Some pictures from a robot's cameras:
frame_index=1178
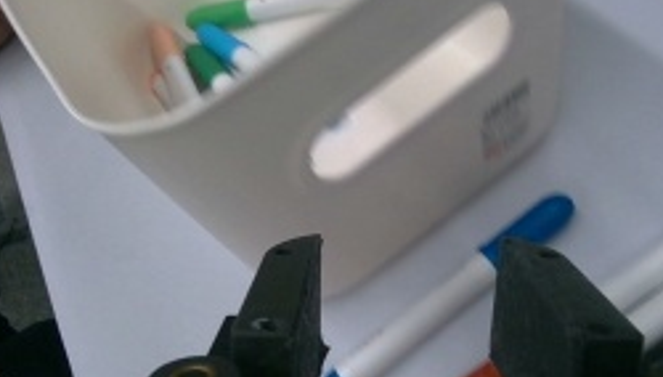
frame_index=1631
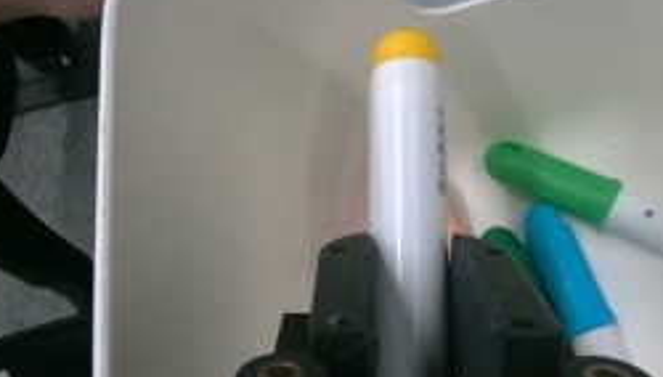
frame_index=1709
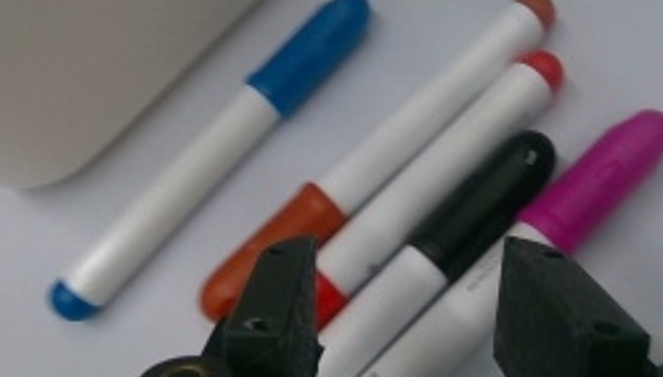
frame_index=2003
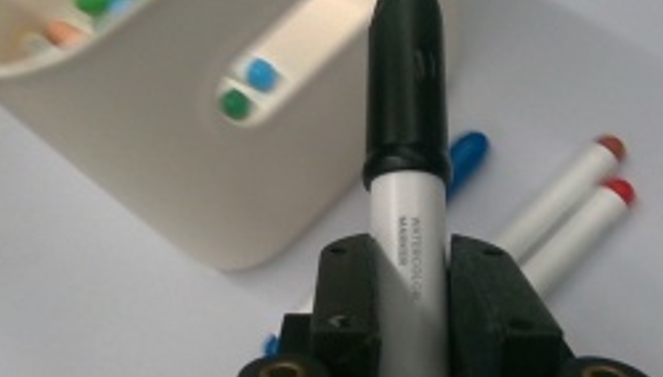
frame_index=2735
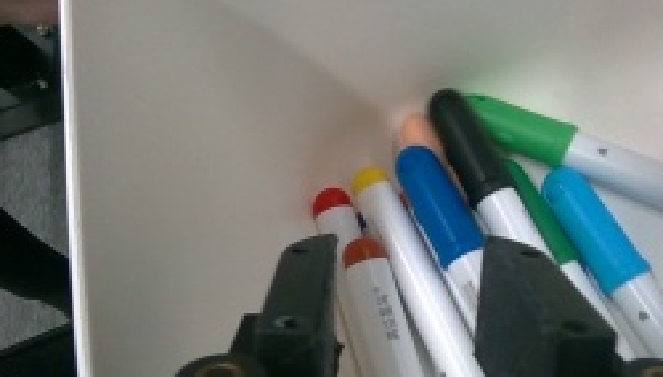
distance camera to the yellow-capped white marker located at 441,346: 18 centimeters
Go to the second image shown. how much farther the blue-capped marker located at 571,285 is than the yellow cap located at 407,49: 6 centimeters
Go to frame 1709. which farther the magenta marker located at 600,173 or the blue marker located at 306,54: the blue marker
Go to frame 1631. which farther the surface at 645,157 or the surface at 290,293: the surface at 645,157
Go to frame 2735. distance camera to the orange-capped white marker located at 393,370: 19 centimeters
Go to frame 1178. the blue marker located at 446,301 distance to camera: 24 centimeters
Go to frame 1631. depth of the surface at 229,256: 11 centimeters
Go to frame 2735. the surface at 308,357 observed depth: 7 centimeters
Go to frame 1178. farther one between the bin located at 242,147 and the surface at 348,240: the surface at 348,240
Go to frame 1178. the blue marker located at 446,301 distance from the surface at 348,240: 5 centimeters
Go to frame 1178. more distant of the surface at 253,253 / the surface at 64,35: the surface at 64,35
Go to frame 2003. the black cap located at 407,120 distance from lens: 11 centimeters
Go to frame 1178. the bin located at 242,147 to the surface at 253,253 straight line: 7 centimeters
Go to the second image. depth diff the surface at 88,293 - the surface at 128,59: 42 centimeters
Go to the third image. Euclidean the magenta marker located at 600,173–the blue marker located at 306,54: 9 centimeters
